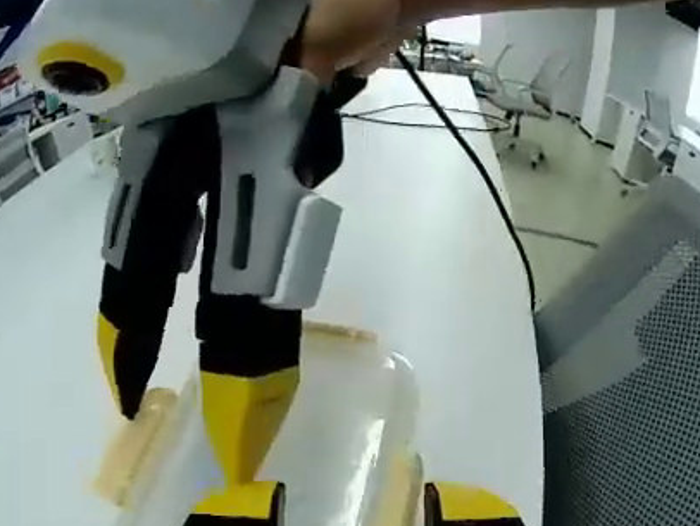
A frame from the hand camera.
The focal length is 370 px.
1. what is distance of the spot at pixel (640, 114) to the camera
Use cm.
225.0
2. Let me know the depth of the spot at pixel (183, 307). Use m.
0.300
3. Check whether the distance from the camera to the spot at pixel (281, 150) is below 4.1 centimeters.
Nope
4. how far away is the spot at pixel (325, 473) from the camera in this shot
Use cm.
18.6
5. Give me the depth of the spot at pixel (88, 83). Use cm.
7.2
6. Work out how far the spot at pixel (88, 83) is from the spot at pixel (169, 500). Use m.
0.214
